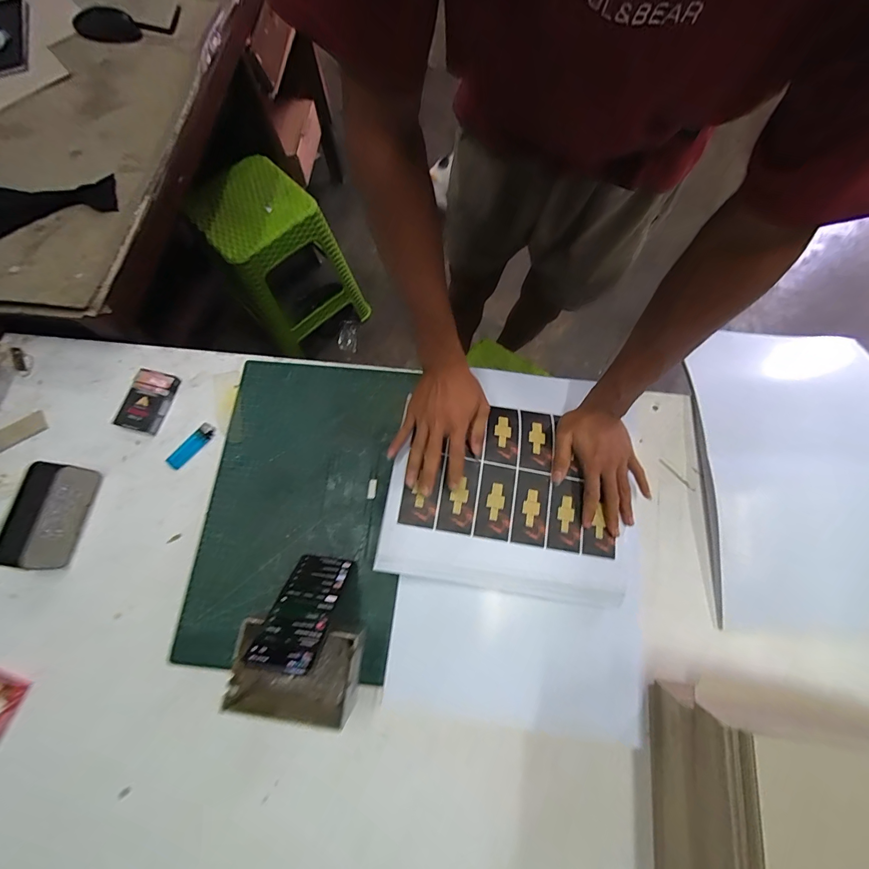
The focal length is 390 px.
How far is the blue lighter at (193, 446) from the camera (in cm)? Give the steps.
Edges: (169, 467), (212, 426)
True size ≈ 9.2 cm
Size in the image = √((212 − 169)² + (467 − 426)²) = 59 px
Distance = focal length × true size ÷ size in the image = 390 × 9.2 ÷ 59 = 60.8 cm
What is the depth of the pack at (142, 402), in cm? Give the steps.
Edges: (162, 372), (133, 431)
True size ≈ 10.4 cm
Size in the image = √((162 − 133)² + (431 − 372)²) = 66 px
Distance = focal length × true size ÷ size in the image = 390 × 10.4 ÷ 66 = 61.5 cm
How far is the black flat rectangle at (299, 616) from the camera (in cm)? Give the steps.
Edges: (339, 558), (273, 672)
True size ≈ 15.8 cm
Size in the image = √((339 − 273)² + (672 − 558)²) = 132 px
Distance = focal length × true size ÷ size in the image = 390 × 15.8 ÷ 132 = 46.7 cm
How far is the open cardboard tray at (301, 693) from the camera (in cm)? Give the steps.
Edges: (233, 662), (358, 683)
True size ≈ 15.4 cm
Size in the image = √((358 − 233)² + (683 − 662)²) = 127 px
Distance = focal length × true size ÷ size in the image = 390 × 15.4 ÷ 127 = 47.3 cm
